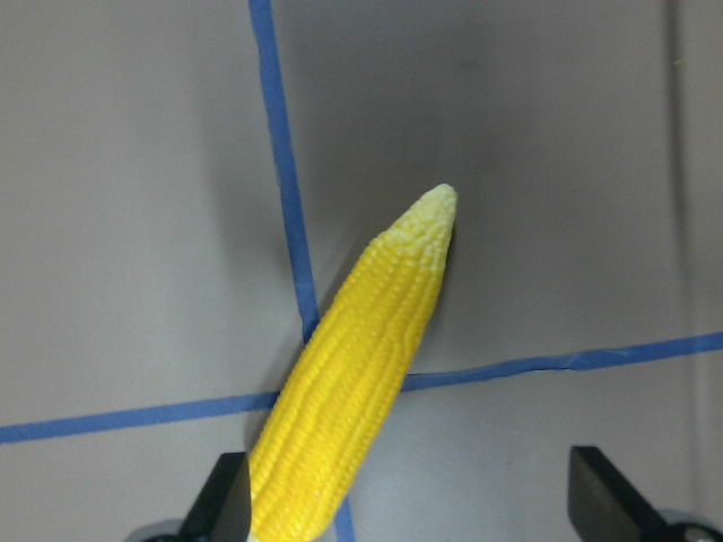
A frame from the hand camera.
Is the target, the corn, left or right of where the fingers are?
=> left
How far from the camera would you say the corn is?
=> approx. 0.246 m
